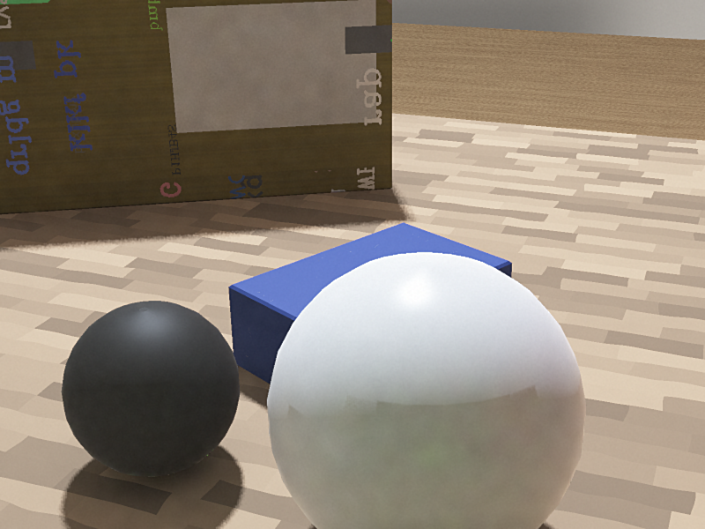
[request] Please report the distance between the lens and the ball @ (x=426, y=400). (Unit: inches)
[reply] 7.1 inches
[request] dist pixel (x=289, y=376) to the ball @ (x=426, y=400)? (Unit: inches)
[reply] 1.2 inches
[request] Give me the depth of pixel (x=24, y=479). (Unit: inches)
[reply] 9.8 inches
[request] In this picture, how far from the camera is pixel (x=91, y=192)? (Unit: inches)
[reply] 16.6 inches
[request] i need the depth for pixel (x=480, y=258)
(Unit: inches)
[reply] 12.0 inches
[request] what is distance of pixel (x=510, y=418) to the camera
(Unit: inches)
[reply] 7.2 inches
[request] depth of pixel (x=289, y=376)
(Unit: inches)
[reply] 7.8 inches
